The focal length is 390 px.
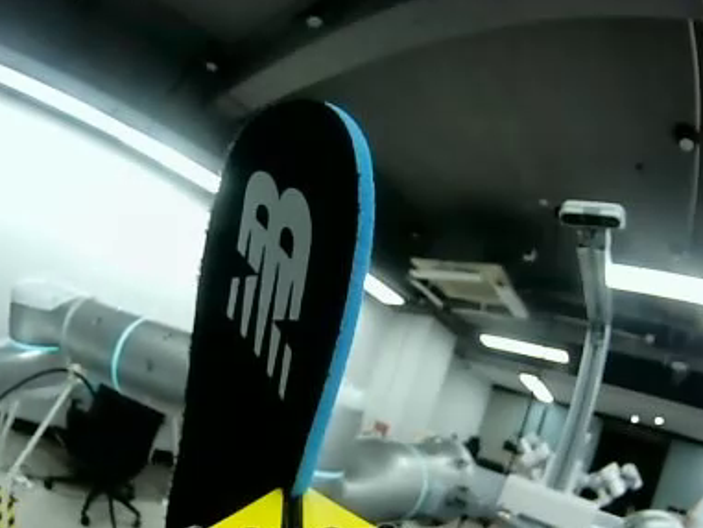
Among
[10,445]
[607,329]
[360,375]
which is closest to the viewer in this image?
[607,329]

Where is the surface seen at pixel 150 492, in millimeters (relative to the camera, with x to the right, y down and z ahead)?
(-1464, 1636, 2214)

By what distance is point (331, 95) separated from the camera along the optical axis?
9.143 ft

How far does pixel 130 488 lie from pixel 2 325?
61.23 inches

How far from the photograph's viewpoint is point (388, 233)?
14.291 feet

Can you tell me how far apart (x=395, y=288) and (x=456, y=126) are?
2233 mm

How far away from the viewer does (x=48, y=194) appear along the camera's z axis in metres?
2.268

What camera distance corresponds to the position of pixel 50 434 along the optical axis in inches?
87.47

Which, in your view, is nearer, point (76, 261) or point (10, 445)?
point (10, 445)

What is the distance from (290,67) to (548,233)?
2.554 metres

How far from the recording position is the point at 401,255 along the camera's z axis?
4483mm

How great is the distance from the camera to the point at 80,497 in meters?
1.653

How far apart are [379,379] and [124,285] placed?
3.348m

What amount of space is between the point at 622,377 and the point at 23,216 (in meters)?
6.719

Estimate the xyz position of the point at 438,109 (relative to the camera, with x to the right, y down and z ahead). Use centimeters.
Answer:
(62.4, -109.9, 255.7)

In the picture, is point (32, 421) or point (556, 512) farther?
point (32, 421)

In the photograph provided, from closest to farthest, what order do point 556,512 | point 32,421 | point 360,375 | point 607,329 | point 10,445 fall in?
point 556,512 < point 607,329 < point 10,445 < point 32,421 < point 360,375

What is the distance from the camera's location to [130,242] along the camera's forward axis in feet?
9.183

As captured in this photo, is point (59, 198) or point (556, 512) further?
point (59, 198)

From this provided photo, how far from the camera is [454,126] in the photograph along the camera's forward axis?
8.693ft

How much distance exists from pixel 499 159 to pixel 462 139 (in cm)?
32.0

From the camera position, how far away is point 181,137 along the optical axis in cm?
280.5

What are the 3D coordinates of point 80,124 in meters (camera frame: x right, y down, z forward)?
(-2.057, -1.246, 2.425)
